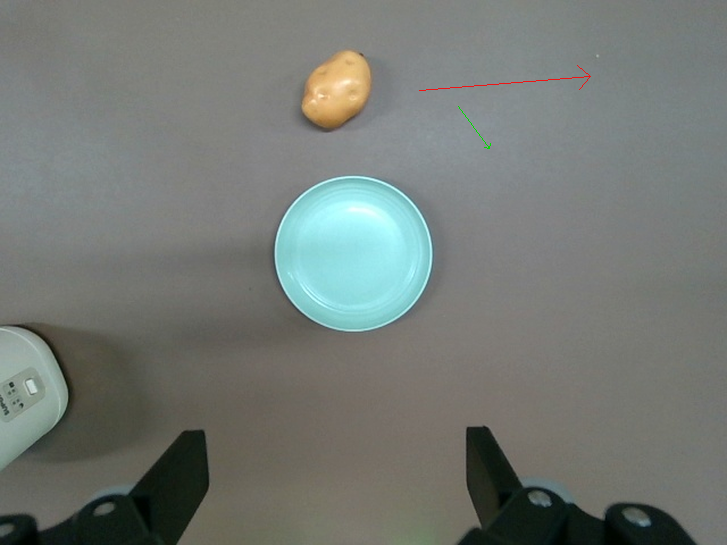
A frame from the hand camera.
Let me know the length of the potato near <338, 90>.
About 94 millimetres
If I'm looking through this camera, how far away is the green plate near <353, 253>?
About 568 millimetres
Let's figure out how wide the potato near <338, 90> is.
About 66 millimetres
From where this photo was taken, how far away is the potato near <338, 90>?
About 492 millimetres
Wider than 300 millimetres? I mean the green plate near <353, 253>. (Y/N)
N
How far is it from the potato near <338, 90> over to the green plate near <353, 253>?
About 197 millimetres
